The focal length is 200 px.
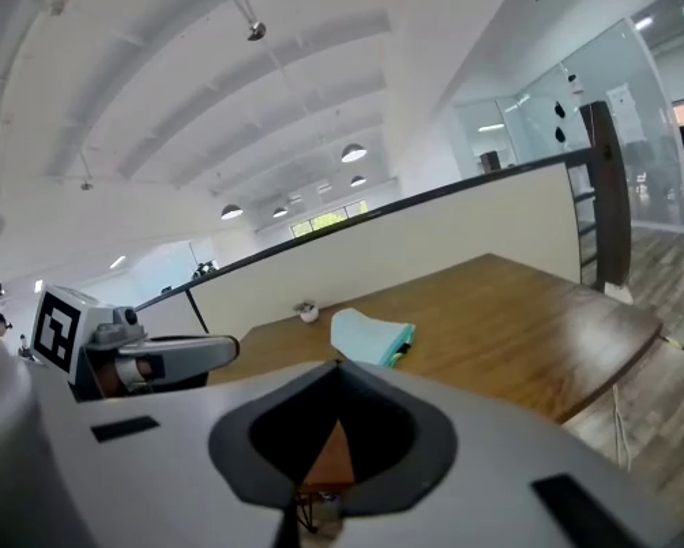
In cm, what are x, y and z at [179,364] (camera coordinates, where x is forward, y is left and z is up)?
(13.7, 13.2, -7.6)

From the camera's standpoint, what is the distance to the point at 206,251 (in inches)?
191.35

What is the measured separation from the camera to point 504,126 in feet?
8.191

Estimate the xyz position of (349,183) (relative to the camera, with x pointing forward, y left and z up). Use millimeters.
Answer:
(5350, -207, 2504)

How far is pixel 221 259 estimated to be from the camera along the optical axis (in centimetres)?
509.0

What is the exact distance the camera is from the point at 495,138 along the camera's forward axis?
2.602m

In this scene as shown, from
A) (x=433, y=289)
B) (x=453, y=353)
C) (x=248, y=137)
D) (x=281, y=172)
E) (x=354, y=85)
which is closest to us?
(x=453, y=353)

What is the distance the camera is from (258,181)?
469.8 cm

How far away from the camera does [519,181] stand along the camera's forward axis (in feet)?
1.945

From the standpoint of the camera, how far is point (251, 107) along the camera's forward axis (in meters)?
2.715

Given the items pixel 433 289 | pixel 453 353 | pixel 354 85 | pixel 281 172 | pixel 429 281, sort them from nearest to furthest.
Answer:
pixel 453 353 → pixel 433 289 → pixel 429 281 → pixel 354 85 → pixel 281 172

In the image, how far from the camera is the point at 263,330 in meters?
0.778

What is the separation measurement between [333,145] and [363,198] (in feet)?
5.311

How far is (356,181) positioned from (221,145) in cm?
350.1

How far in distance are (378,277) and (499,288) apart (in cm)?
39.5

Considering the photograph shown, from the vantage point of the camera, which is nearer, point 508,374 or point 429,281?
point 508,374

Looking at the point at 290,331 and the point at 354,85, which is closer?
the point at 290,331

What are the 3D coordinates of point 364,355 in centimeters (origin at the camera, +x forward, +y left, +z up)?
(39.9, -4.5, -16.3)

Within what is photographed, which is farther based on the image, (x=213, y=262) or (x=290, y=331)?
(x=213, y=262)

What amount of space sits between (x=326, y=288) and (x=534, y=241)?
86.1 cm

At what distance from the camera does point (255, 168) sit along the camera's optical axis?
4300mm

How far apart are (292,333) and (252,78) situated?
143.04 inches

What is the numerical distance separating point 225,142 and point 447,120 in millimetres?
4130
